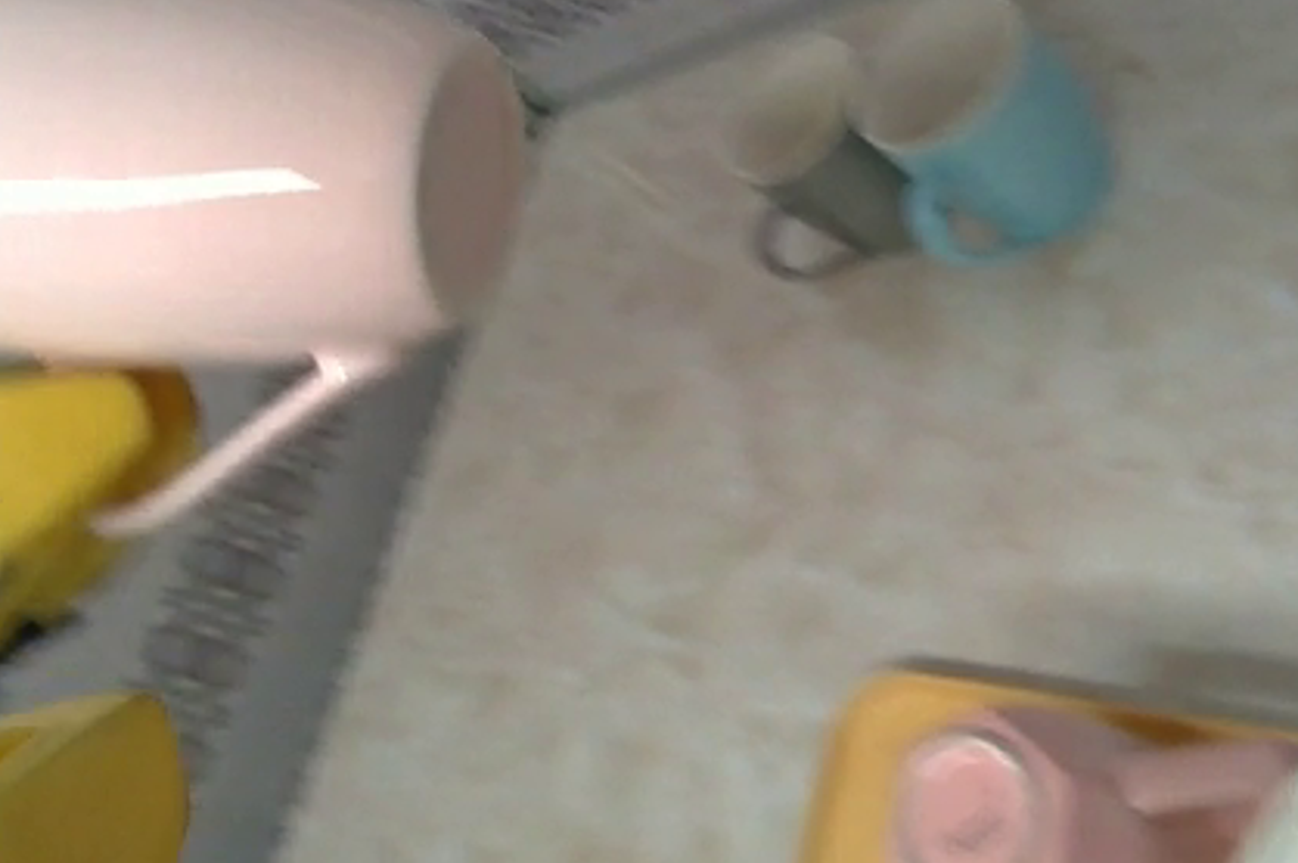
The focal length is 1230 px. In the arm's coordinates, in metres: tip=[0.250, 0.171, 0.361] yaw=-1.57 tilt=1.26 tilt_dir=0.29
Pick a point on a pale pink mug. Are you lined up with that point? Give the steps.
Pale pink mug: at (88, 153)
Where the gripper would land if lowered straight down: below the image
Gap right in the image: about -0.108 m
Gap up in the image: about 0.110 m
Image right, in the arm's axes = (cos(yaw), sin(yaw)) = (cos(-1.57), sin(-1.57)) = (0.001, -1.000)
Image up, in the arm's axes = (-sin(yaw), cos(yaw)) = (1.000, 0.001)
Move = gap right * image right + gap up * image up = -0.108 * (0.001, -1.000) + 0.110 * (1.000, 0.001) = (0.110, 0.108) m
New position = tip + move = (0.250, 0.171) + (0.110, 0.108) = (0.360, 0.279) m
Distance to move = sqrt(0.110^2 + 0.108^2) = 0.154 m
Lined up (within 0.02 m)? 0.154 >= 0.02, so no
